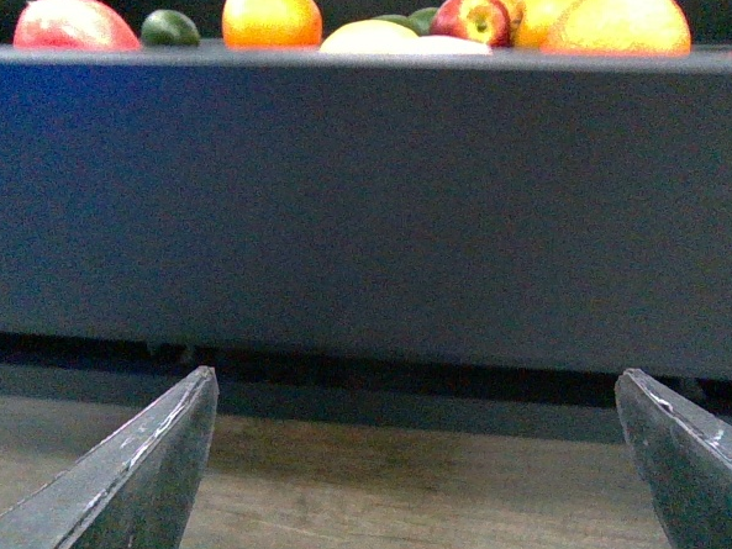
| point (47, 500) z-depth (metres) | 0.064 |
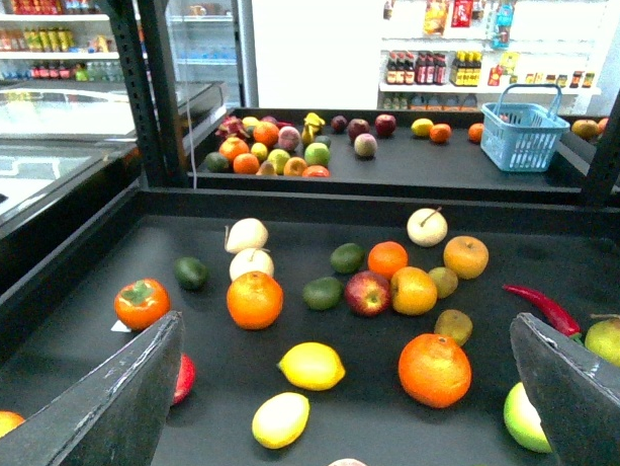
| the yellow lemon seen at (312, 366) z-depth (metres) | 0.571 |
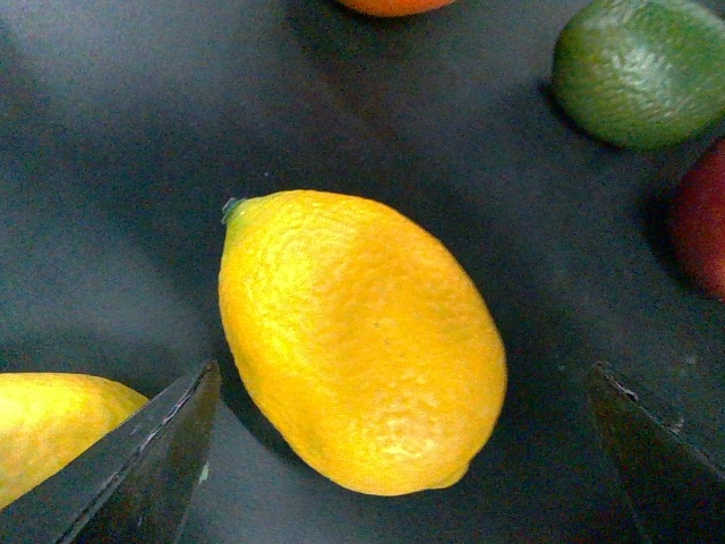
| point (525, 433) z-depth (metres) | 0.158 |
